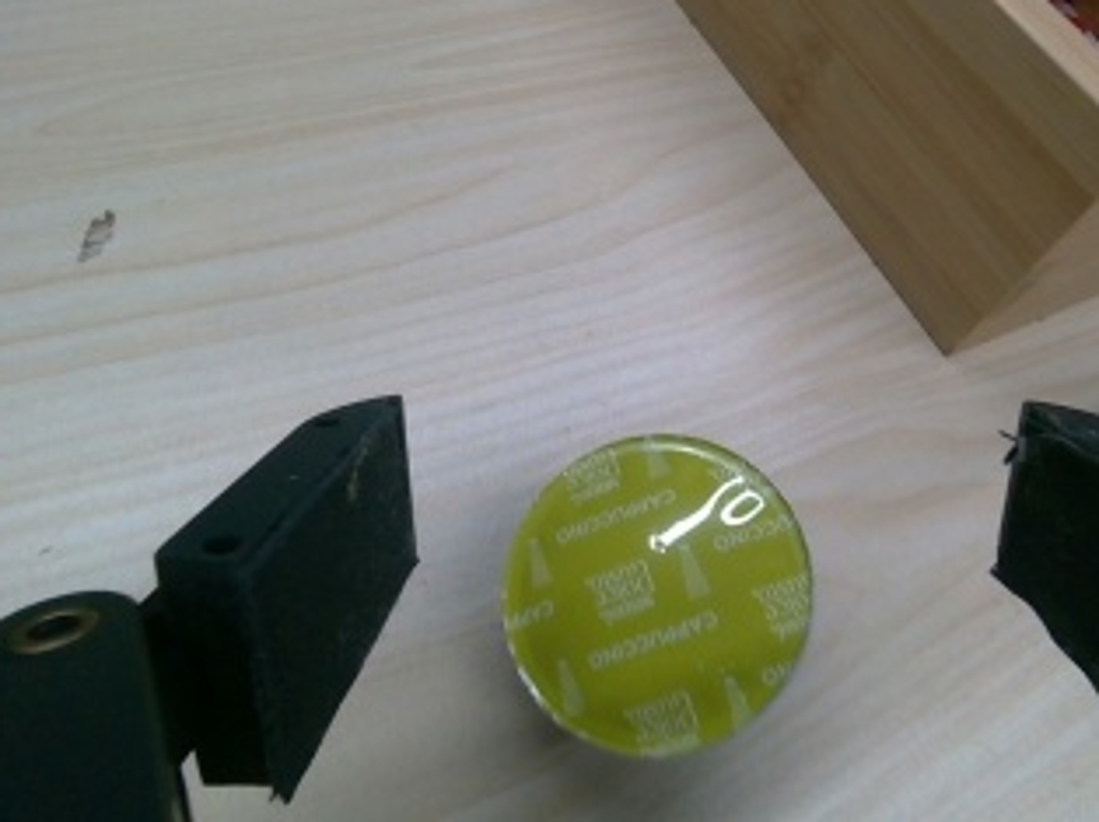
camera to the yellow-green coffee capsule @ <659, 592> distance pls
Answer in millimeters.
Roughly 119 mm from the viewpoint.
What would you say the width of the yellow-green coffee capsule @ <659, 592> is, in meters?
Just about 0.050 m.
